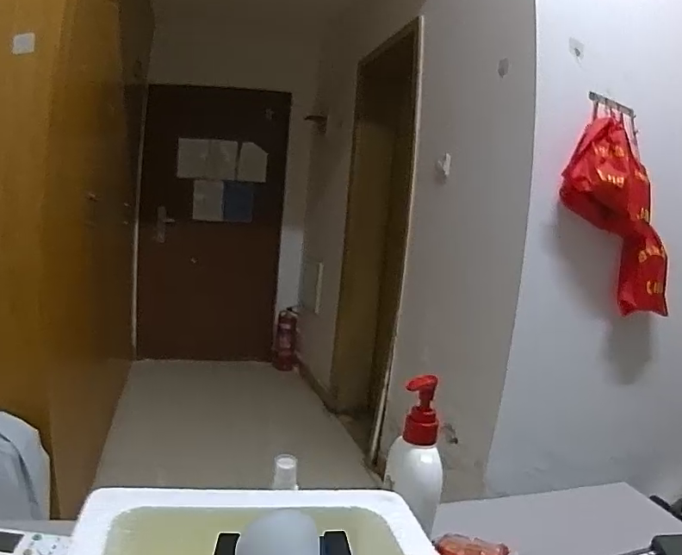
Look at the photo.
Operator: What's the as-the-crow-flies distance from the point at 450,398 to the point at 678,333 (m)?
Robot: 0.91m
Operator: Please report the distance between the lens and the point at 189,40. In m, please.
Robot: 3.58m
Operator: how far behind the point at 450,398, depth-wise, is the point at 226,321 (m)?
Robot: 2.10m
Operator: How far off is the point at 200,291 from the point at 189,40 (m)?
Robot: 1.92m
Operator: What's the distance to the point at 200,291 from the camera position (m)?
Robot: 3.78m
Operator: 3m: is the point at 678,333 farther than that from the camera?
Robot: nope
